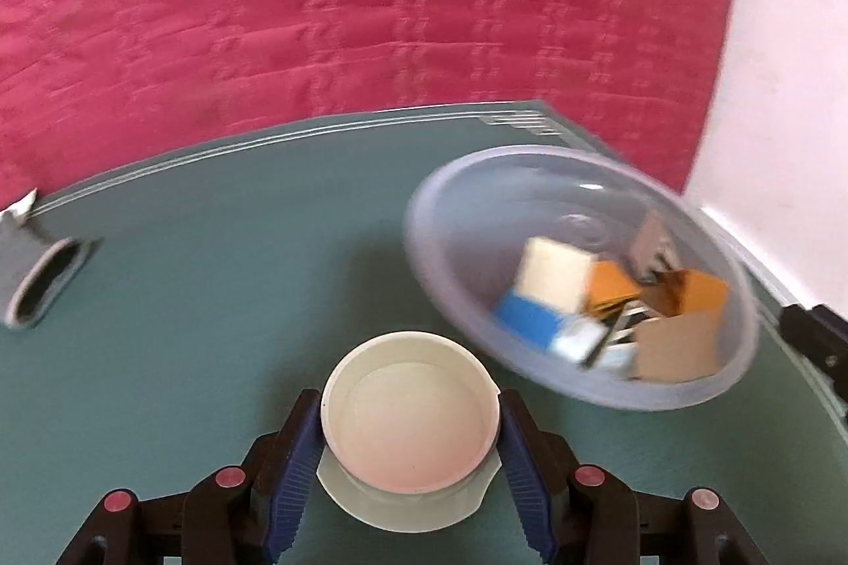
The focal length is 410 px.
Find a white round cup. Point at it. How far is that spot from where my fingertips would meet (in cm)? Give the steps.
Where the fingertips would meet: at (412, 396), depth: about 13.1 cm
White round cup: at (409, 413), depth: about 10.8 cm
Ahead = object depth - fingertip depth = 10.8 - 13.1 = -2.3 cm
Right of the fingertips: about -0.1 cm
Down from the fingertips: about -0.1 cm
Straight-line distance = sqrt(ahead^2 + right^2 + down^2) = sqrt((-2.3)^2 + (-0.1)^2 + (-0.1)^2) = 2.3 cm
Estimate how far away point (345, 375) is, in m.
0.112
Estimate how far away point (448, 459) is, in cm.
10.1
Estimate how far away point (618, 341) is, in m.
0.168
